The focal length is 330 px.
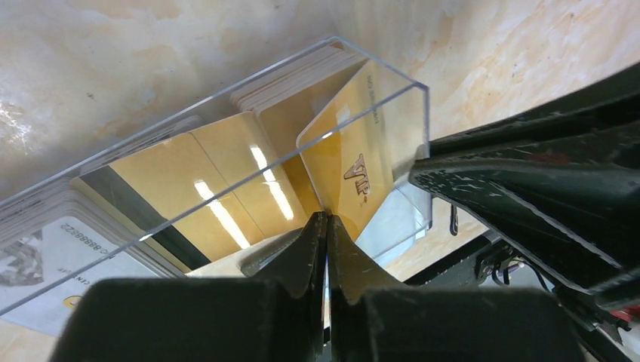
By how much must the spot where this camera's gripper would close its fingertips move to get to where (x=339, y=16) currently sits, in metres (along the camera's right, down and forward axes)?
(0.006, -0.096, 0.002)

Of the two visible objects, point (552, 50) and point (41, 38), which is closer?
point (41, 38)

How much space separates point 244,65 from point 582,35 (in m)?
0.26

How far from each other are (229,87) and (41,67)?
6.5cm

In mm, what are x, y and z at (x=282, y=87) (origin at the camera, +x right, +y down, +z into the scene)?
(-18, -40, 137)

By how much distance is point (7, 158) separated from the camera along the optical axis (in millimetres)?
125

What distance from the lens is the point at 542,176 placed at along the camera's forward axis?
0.11 m

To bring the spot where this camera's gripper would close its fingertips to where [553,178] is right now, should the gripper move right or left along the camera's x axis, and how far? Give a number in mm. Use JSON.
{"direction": "right", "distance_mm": 74}

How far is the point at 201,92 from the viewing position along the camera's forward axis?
0.471 ft

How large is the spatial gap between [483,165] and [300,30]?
0.319 ft

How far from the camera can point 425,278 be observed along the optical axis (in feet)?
1.31

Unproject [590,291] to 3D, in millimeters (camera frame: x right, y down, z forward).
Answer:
(96, 40, 117)

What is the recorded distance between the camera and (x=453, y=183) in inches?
5.29

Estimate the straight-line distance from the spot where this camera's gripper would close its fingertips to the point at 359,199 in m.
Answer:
0.02

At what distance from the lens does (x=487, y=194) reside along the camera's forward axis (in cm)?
12.9

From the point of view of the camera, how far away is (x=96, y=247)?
13.3cm

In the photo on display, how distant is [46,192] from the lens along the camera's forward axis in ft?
0.42

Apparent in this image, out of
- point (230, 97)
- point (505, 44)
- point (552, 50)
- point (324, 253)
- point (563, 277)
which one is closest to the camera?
point (324, 253)

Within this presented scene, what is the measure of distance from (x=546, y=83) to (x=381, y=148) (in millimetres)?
209

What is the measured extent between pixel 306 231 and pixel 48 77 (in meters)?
0.11

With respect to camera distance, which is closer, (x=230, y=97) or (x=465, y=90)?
(x=230, y=97)

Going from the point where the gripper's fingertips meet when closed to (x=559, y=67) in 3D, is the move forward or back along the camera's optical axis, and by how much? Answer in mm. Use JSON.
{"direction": "forward", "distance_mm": 108}

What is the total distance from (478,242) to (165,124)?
1.302 feet

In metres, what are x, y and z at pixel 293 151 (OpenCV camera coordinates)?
(-0.013, -0.012, 0.128)

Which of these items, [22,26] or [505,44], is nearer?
[22,26]

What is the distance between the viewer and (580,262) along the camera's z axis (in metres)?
0.12

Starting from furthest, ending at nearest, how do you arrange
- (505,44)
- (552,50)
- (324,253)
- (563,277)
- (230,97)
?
(552,50) > (505,44) > (230,97) > (563,277) > (324,253)
